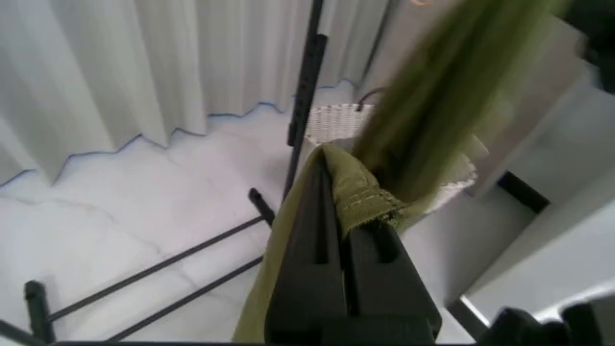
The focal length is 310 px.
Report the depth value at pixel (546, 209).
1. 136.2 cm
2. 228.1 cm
1. 136.2 cm
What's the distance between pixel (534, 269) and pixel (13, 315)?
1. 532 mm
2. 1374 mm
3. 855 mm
2. 1374 mm
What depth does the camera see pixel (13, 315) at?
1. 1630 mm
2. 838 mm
2. 838 mm
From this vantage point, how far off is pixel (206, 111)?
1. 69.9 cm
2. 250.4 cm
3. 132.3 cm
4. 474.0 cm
3. 132.3 cm
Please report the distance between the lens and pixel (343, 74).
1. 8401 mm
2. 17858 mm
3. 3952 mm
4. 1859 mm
4. 1859 mm
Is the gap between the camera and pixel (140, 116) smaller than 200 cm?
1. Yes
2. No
1. Yes
